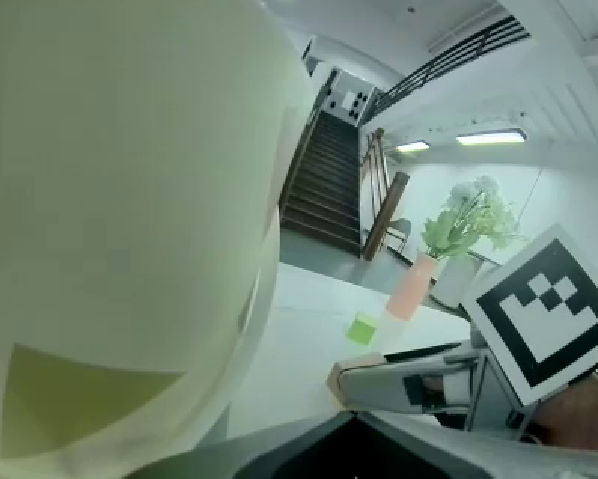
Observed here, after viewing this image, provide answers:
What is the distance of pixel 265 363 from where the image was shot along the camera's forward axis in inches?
7.35

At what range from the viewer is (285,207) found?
308.4 cm

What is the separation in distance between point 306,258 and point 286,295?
6.155 feet

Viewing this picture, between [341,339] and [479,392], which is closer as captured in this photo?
[479,392]

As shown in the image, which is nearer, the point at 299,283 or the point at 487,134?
the point at 299,283

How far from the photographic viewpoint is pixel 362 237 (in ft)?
10.633

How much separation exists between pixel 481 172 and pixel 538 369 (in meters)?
3.812

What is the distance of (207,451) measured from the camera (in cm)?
5.5

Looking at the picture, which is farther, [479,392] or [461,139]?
[461,139]

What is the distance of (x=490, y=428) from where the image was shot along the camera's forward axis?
0.059 meters

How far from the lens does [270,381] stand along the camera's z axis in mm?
168

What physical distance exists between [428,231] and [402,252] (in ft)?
13.140

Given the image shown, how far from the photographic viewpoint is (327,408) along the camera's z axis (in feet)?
0.494

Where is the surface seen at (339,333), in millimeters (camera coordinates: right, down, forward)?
(49, 119, 268)

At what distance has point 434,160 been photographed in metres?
3.898

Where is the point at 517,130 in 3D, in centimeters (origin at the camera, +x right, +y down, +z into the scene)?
(218.6, -135.5, 174.3)

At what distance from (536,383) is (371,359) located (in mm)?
149
